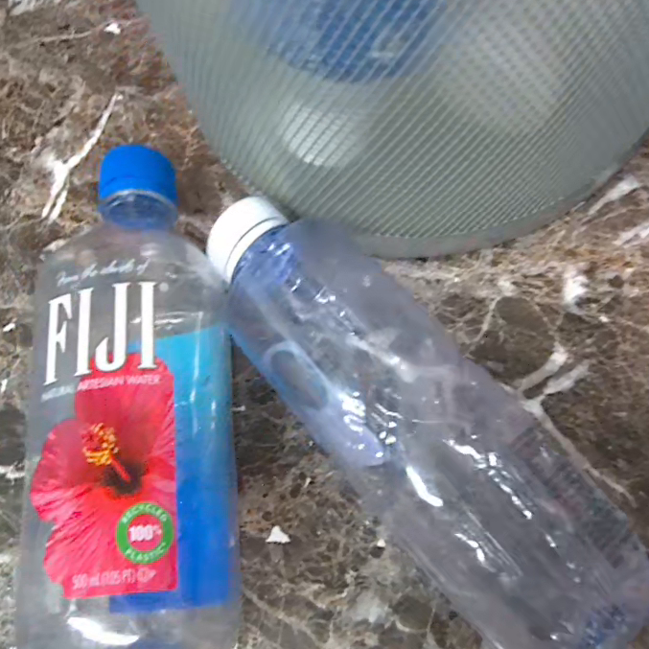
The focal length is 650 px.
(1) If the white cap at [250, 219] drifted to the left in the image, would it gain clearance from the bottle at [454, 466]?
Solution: yes
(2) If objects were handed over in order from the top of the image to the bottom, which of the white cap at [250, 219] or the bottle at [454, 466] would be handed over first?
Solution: the white cap
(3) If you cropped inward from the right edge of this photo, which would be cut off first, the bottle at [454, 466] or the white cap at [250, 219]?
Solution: the bottle
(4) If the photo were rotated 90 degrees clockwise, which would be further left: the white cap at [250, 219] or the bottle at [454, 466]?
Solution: the bottle
